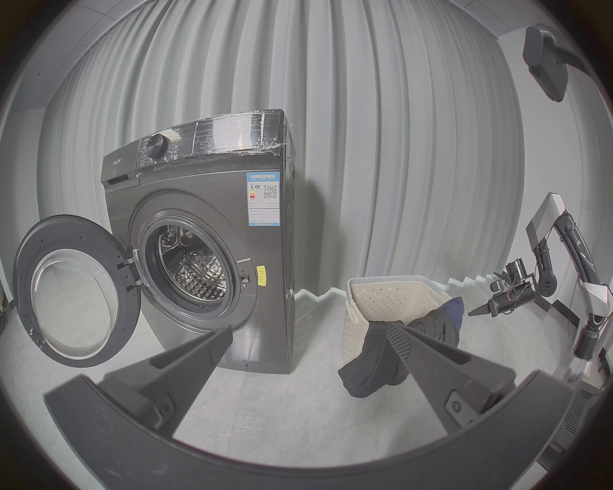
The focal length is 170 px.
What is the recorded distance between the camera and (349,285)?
23.23 inches

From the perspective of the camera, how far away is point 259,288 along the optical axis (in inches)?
15.72

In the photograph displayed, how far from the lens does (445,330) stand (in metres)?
0.37

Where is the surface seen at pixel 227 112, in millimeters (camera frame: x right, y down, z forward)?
(-427, -717, 693)

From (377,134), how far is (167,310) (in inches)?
47.41

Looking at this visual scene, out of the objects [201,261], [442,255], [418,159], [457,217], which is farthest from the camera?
[442,255]

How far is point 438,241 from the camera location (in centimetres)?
95.5

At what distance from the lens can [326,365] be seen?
0.61 metres

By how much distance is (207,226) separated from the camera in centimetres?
35.3

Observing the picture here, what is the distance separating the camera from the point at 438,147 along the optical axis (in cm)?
77.5

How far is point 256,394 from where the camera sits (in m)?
0.47

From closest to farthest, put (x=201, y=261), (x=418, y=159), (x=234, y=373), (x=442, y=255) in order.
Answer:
(x=234, y=373) < (x=201, y=261) < (x=418, y=159) < (x=442, y=255)

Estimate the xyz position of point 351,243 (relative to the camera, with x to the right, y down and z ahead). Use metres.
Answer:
(0.270, -0.006, 0.981)

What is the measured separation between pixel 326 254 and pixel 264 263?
620 mm

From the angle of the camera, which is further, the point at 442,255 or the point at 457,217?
the point at 442,255

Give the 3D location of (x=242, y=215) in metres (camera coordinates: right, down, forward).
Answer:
(-0.135, -0.061, 0.335)

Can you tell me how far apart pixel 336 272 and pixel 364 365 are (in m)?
0.70

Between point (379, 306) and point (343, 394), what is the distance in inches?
15.61

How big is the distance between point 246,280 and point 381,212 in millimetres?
841

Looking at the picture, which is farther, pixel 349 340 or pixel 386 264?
pixel 386 264

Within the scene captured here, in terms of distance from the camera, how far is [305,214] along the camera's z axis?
923 mm

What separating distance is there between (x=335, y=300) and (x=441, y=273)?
90.8cm

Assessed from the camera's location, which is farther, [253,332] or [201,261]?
[201,261]
